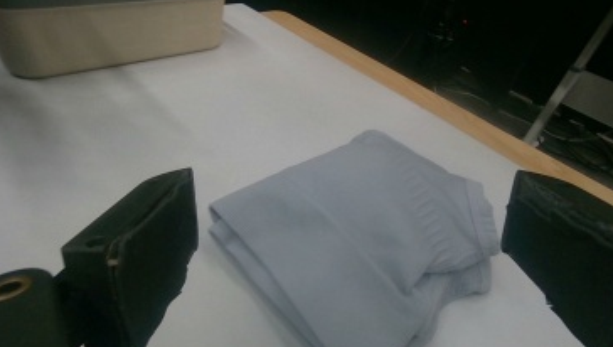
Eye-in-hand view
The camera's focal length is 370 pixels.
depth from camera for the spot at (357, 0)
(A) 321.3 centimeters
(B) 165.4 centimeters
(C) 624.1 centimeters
(B)
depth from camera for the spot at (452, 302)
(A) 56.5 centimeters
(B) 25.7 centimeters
(B)
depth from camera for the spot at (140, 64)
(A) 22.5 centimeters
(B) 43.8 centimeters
(B)
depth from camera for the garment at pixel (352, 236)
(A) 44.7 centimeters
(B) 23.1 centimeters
(B)
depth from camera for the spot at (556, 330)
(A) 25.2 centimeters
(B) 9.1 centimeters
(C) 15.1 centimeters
(A)
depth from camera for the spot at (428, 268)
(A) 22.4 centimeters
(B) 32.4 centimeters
(A)
